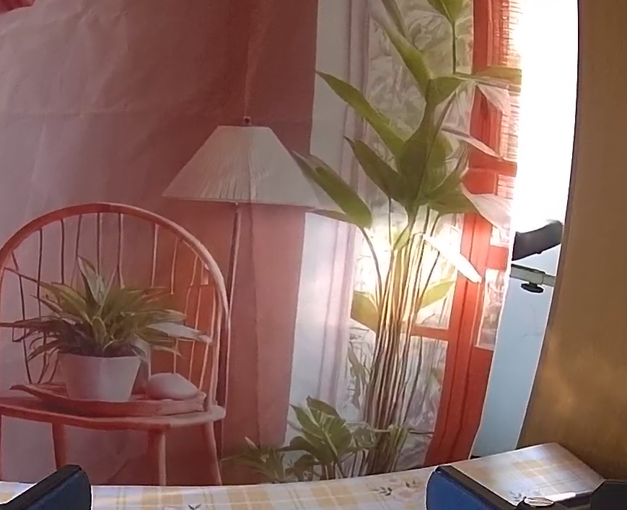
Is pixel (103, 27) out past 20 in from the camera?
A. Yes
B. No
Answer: A
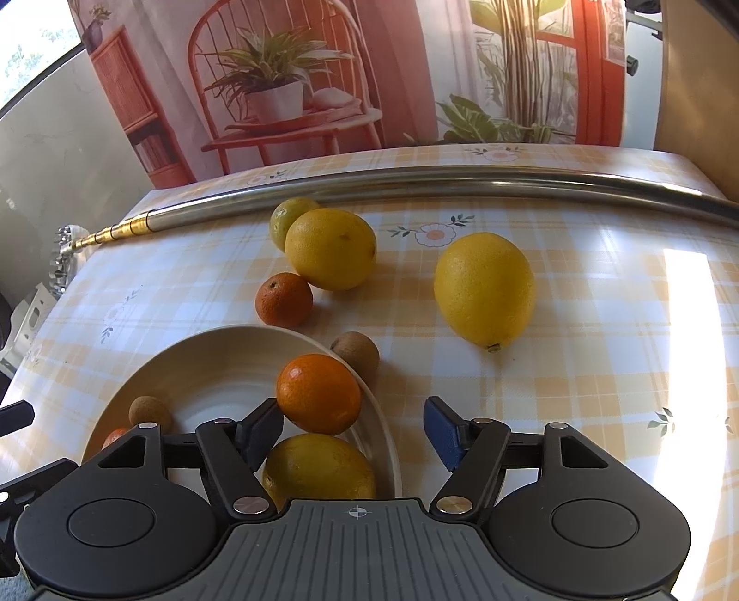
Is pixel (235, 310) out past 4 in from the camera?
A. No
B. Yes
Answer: B
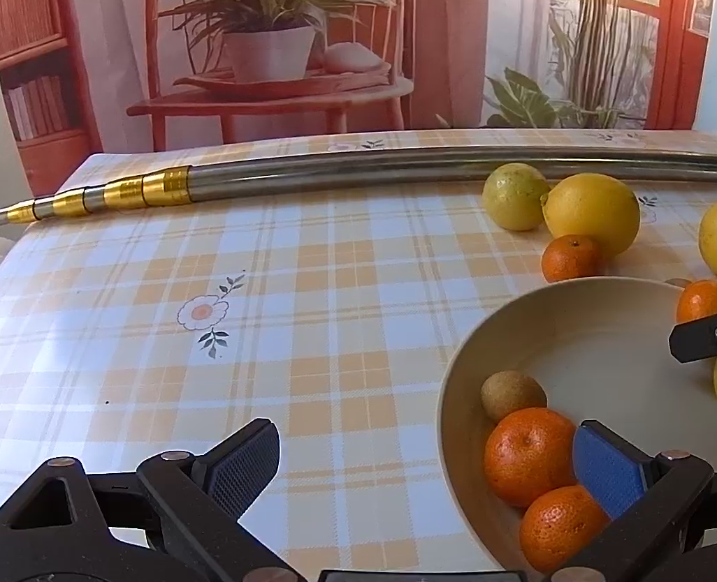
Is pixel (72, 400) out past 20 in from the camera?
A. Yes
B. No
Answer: B
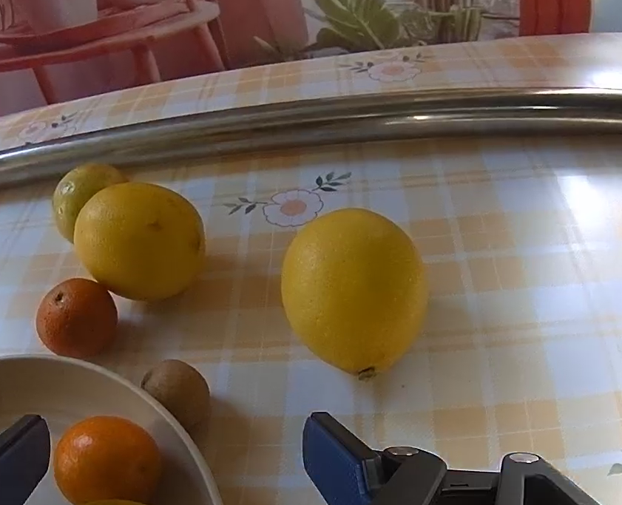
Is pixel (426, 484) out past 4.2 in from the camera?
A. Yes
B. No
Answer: B
